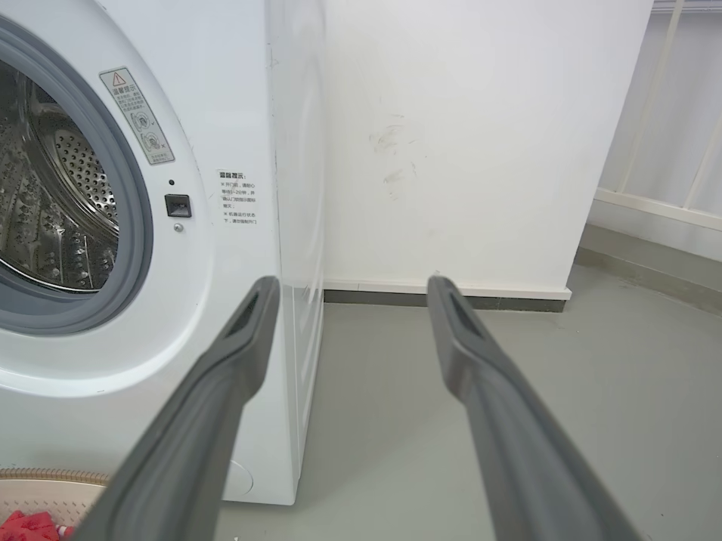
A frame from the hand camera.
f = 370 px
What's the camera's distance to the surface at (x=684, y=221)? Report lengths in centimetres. 132.0 centimetres
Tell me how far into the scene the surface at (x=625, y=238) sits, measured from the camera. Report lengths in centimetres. 144.1 centimetres
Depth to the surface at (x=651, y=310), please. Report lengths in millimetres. 1113 millimetres
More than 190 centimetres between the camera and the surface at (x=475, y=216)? no
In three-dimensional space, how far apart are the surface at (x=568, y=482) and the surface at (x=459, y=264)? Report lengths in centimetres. 99.8 centimetres
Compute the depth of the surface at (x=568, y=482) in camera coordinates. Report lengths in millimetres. 59 millimetres
